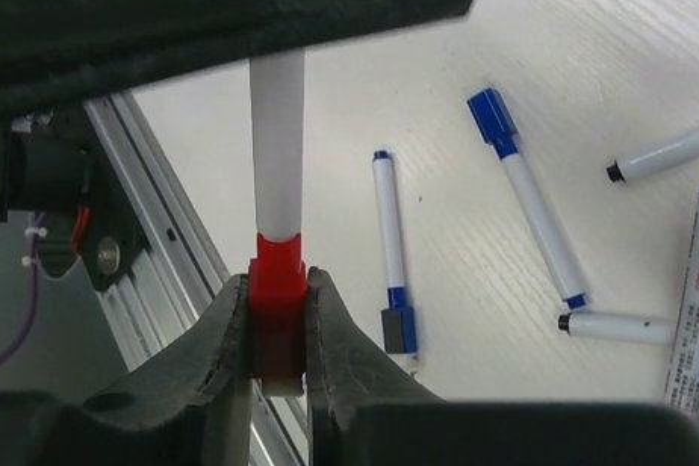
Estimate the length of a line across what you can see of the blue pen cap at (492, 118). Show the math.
Physical size ≈ 3.1 cm
Opposite edges: (481, 92), (509, 154)
Size in the image = √((509 - 481)² + (154 - 92)²) = 68 px
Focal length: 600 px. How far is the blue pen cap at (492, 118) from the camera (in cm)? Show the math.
Depth = focal length · physical size / size in the image = 600 · 3.1 / 68 = 27.4 cm
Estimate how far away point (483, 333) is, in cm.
27.6
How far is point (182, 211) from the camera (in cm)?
42.0
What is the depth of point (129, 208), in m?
0.446
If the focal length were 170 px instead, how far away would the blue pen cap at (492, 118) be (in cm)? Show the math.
Depth = focal length · physical size / size in the image = 170 · 3.1 / 68 = 7.8 cm
